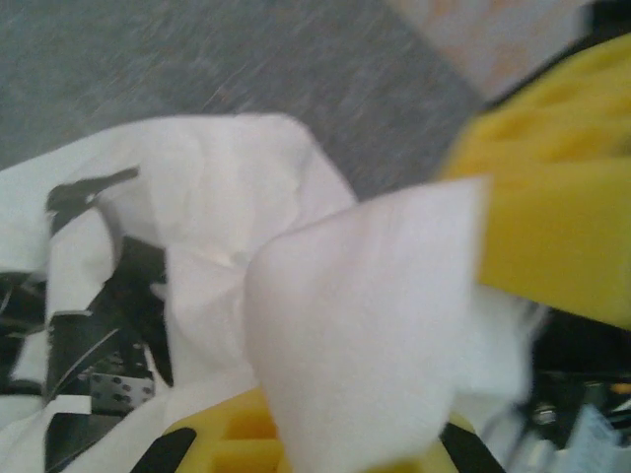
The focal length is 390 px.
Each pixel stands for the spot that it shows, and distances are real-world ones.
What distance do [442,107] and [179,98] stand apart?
1.131 ft

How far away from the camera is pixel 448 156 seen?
0.49m

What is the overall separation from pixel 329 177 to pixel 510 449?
0.956 ft

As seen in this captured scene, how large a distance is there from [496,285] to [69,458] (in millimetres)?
196

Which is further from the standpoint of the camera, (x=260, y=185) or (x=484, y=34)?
(x=484, y=34)

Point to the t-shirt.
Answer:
[365,315]

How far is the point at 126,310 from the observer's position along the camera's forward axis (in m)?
0.22

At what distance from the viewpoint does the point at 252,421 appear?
68 mm

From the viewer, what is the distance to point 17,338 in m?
0.23

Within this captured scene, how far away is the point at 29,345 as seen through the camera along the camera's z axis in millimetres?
234

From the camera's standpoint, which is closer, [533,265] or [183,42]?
[533,265]

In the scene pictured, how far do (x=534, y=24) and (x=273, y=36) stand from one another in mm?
370

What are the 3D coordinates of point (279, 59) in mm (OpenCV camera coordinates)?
(-37, -211, 459)

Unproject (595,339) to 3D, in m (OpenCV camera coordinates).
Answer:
(0.257, 0.092, 0.347)

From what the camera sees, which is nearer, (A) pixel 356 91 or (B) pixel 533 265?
(B) pixel 533 265

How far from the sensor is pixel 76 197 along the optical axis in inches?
10.43

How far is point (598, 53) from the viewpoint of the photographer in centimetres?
8.8

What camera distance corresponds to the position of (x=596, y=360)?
349 millimetres
